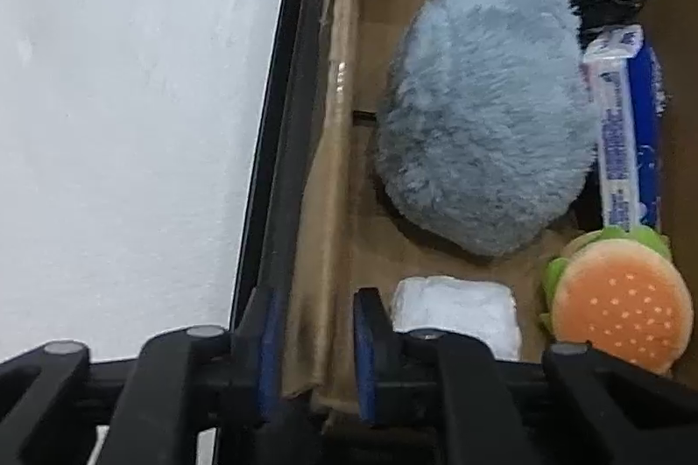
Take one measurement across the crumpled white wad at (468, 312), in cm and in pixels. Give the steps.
Actual size ≈ 4.2 cm
Edge pixels: (394, 292), (519, 326)
Size in the image = sqrt((519 - 394)^2 + (326 - 292)^2) = 130 px
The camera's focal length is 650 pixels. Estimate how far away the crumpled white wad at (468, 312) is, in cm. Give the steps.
Depth = focal length * actual size / size in the image = 650 * 4.2 / 130 = 21.0 cm
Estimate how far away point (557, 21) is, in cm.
20.4
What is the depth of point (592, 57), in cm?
20.1
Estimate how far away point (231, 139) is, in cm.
26.6
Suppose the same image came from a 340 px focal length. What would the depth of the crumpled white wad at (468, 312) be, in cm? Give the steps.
Depth = focal length * actual size / size in the image = 340 * 4.2 / 130 = 11.0 cm
